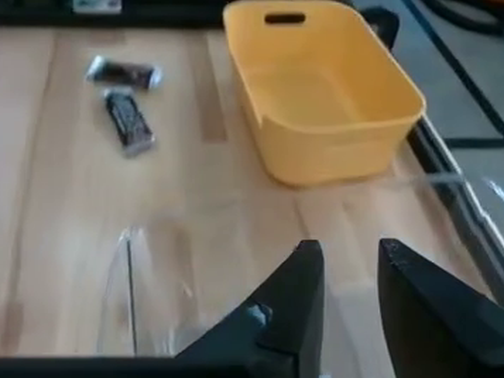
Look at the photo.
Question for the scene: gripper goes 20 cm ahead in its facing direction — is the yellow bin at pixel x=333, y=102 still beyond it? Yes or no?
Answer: yes
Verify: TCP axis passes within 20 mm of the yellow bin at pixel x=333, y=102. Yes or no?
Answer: no
